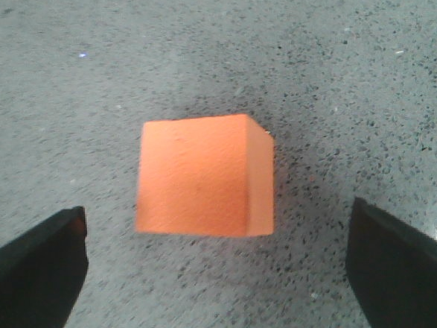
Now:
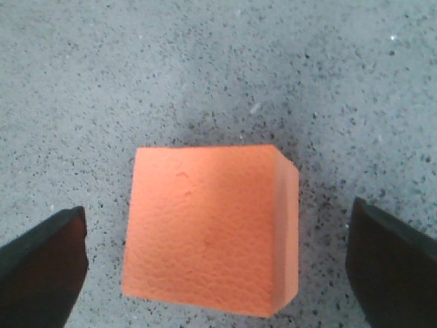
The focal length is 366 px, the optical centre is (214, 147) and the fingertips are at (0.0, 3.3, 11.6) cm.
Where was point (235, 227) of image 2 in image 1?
[218, 176]
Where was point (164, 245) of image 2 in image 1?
[166, 192]
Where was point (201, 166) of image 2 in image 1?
[193, 133]
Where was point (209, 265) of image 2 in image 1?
[200, 203]
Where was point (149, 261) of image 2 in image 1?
[155, 205]
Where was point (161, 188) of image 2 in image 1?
[164, 150]
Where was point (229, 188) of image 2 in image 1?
[214, 148]
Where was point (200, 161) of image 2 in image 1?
[192, 129]
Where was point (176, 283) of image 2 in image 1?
[175, 219]
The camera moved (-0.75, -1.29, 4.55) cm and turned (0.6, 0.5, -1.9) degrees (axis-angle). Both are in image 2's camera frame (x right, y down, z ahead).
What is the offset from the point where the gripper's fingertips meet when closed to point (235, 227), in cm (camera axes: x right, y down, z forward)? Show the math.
Match in image 1: (218, 176)
Lens distortion: small
With the camera's turn undone = (218, 176) rotated by (-0.6, -0.5, 1.9) degrees = (214, 180)
Disparity in y = 180 − 227 = -47 px
Pixels from centre = 180 − 147 = 33 px
Depth = (focal length × move down − pixels from centre × move ahead) ÷ disparity = (366 × (-1.29) − 33 × 4.55) ÷ (-47) = (-472.14 − 150.15) ÷ (-47) = -622.29 ÷ (-47) = 13.2 cm
Right of the camera = (x − centre x) × depth ÷ focal length = (235 − 214) × 13.2 ÷ 366 = 0.8 cm
Down from the camera = (y − centre y) × depth ÷ focal length = (227 − 147) × 13.2 ÷ 366 = 2.9 cm
Offset = (right, down, depth) − fingertips = (0.8, 2.9, 13.2) − (0.0, 3.3, 11.6) = (0.8, -0.4, 1.6) cm
Would closing now pinch that exact spot? no
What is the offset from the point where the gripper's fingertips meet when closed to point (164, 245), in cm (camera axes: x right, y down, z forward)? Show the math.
Match in image 1: (166, 192)
Lens distortion: small
With the camera's turn undone = (166, 192) rotated by (-0.6, -0.5, 1.9) degrees = (161, 194)
Disparity in y = 194 − 245 = -51 px
Pixels from centre = 194 − 147 = 47 px
Depth = (focal length × move down − pixels from centre × move ahead) ÷ disparity = (366 × (-1.29) − 47 × 4.55) ÷ (-51) = (-472.14 − 213.85) ÷ (-51) = -685.99 ÷ (-51) = 13.5 cm
Right of the camera = (x − centre x) × depth ÷ focal length = (164 − 214) × 13.5 ÷ 366 = -1.8 cm
Down from the camera = (y − centre y) × depth ÷ focal length = (245 − 147) × 13.5 ÷ 366 = 3.6 cm
Offset = (right, down, depth) − fingertips = (-1.8, 3.6, 13.5) − (0.0, 3.3, 11.6) = (-1.8, 0.3, 1.9) cm
Would closing now pinch that exact spot? no
